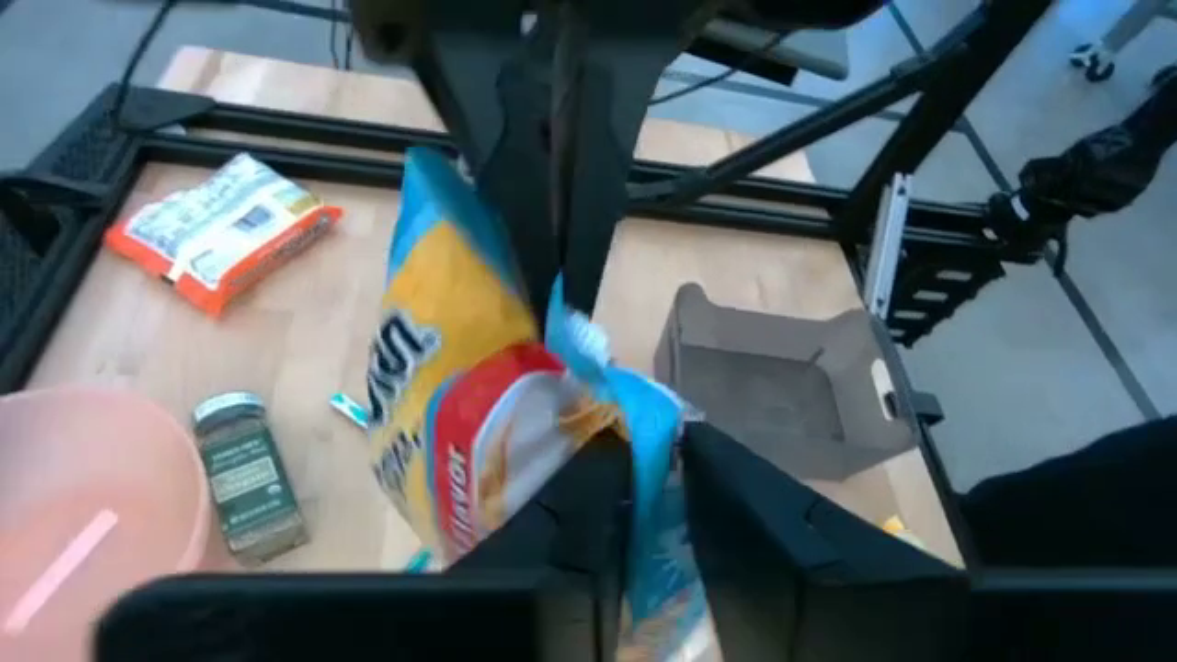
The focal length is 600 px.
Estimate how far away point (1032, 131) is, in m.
2.834
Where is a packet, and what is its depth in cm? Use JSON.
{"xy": [210, 238], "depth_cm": 47.7}
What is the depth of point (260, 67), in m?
0.649
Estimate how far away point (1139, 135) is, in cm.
59.9
